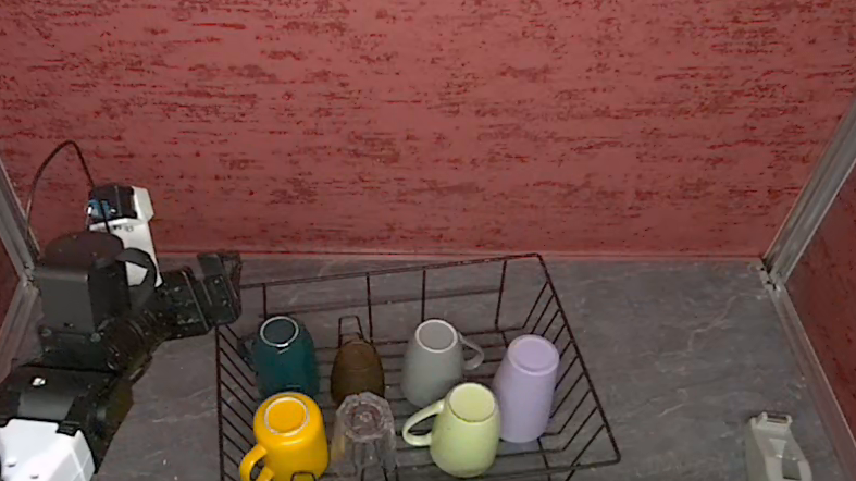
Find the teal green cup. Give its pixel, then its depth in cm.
(283, 354), 95.1 cm
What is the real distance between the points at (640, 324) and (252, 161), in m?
0.617
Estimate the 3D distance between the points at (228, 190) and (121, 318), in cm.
58.8
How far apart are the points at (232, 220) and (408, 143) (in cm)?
30.7
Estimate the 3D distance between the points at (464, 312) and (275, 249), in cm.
32.9
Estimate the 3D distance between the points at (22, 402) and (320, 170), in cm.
66.9
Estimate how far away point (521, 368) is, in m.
0.921
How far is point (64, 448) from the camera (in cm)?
52.6
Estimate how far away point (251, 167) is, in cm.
113.7
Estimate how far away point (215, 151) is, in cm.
111.7
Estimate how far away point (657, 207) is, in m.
1.193
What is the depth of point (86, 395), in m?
0.557
